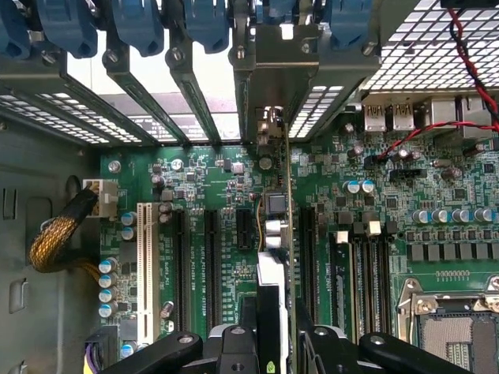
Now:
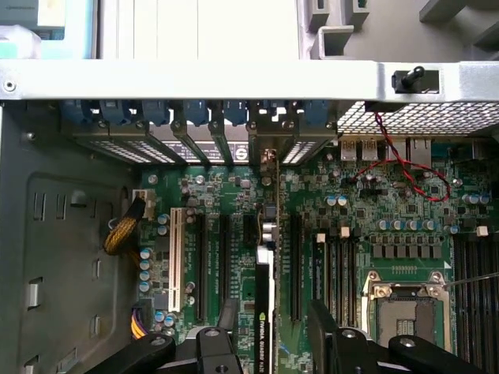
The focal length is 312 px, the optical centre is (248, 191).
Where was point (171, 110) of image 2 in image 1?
[102, 32]
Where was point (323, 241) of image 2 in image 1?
[345, 240]
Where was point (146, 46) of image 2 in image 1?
out of view
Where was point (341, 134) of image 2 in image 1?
[367, 92]
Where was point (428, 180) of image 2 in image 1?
[479, 155]
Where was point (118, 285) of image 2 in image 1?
[65, 311]
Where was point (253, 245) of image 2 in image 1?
[251, 250]
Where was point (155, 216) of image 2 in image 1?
[119, 215]
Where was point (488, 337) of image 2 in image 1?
out of view
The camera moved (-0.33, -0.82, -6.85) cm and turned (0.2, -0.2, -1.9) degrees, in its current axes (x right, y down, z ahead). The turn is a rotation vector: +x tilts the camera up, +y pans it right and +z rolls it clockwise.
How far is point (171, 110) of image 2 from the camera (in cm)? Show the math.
In image 1: (102, 32)
Lens distortion: small
With the camera's turn undone = (102, 32) rotated by (-0.2, 0.2, 1.9) degrees = (109, 29)
Shift in y = 29 - 110 = -81 px
Pixels from centre = 29 - 191 = -162 px
Depth = (focal length * move down - pixels from centre * move ahead) / shift = (312 * (-0.82) - (-162) * (-6.85)) / (-81) = (-255.84 - 1109.7) / (-81) = -1365.54 / (-81) = 16.9 cm
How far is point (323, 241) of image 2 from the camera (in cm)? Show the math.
In image 1: (345, 240)
Lens distortion: small
With the camera's turn undone = (345, 240) rotated by (-0.2, 0.2, 1.9) degrees = (345, 244)
Shift in x = 345 - 323 = 22 px
Pixels from centre = 345 - 248 = 97 px
Depth = (focal length * move right - pixels from centre * move ahead) / shift = (312 * (-0.33) - 97 * (-6.85)) / 22 = (-102.96 - (-664.45)) / 22 = 561.49 / 22 = 25.5 cm
